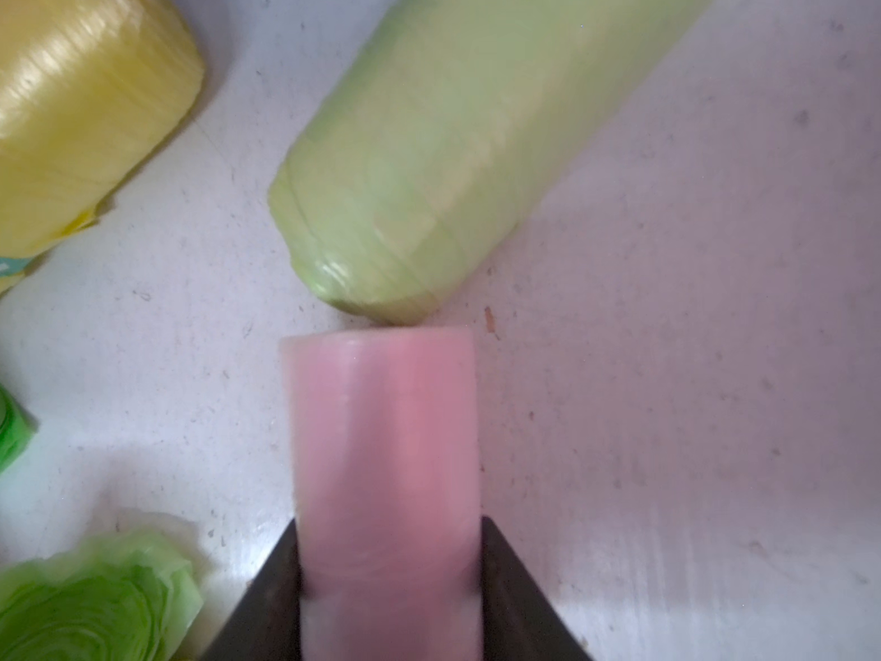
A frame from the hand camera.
If this shot were displayed mirrored, like a selfie preview, is the light green roll @ [487, 77] on the left or right of the yellow roll @ [35, 87]?
left
Numbering them 1 and 2 from the left in this photo, which gets number 1, the light green roll @ [487, 77] or the yellow roll @ [35, 87]?
the yellow roll
